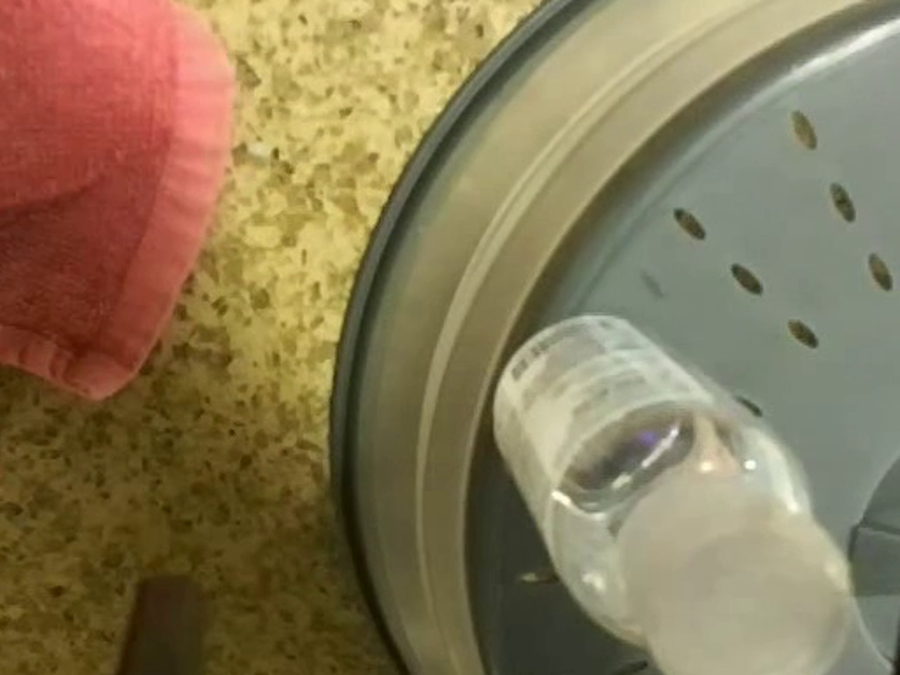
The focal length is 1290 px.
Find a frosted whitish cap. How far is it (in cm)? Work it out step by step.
Position in the image: (742, 603)
Edges: (620, 541), (841, 652)
Span in pixels = sqrt((841 - 620)^2 + (652 - 541)^2) = 247 px
True span: about 2.8 cm
Depth = focal length * true span / span in pixels = 1290 * 2.8 / 247 = 14.6 cm
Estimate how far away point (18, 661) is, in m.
0.346
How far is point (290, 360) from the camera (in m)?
0.320
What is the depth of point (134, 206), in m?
0.297
